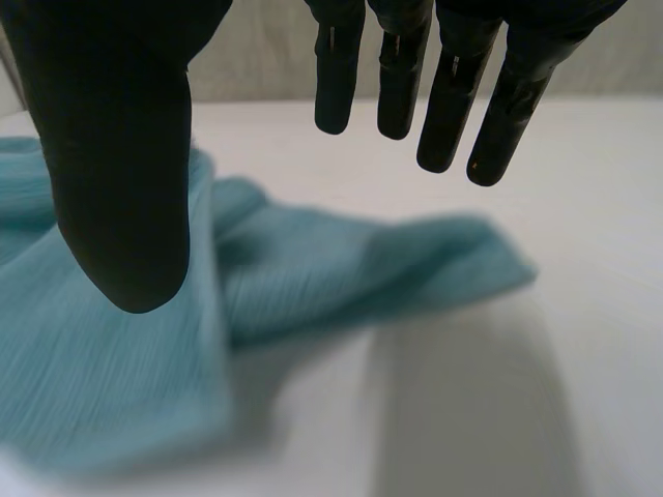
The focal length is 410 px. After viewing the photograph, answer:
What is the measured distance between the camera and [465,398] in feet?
0.782

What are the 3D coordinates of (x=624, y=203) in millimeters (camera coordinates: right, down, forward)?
(272, -38, 371)

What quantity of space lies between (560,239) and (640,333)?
4.04 inches

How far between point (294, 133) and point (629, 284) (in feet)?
1.512

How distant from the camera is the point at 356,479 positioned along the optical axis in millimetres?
209

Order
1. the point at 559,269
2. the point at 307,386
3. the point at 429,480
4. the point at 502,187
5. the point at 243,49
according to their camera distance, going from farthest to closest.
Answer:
1. the point at 243,49
2. the point at 502,187
3. the point at 559,269
4. the point at 307,386
5. the point at 429,480

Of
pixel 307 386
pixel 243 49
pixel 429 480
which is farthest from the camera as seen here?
pixel 243 49

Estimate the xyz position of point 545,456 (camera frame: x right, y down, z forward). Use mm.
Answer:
(113, 110, 210)

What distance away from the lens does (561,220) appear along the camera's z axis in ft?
1.195

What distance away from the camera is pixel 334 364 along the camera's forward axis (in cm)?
26.2

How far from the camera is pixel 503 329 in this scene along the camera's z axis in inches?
10.72

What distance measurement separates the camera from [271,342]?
0.918 ft

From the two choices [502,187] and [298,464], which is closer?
[298,464]

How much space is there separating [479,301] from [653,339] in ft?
0.348

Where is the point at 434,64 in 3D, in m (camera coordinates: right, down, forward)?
(0.173, -0.292, 0.657)

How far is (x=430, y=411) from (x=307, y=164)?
358mm

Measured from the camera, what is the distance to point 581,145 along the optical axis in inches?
19.23

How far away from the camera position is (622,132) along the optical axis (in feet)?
1.656

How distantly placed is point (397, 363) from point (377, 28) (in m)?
0.577

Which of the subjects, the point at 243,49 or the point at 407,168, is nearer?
the point at 407,168

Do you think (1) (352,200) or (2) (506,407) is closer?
(2) (506,407)

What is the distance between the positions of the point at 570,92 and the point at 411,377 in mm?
598

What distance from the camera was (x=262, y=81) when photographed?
2.425ft
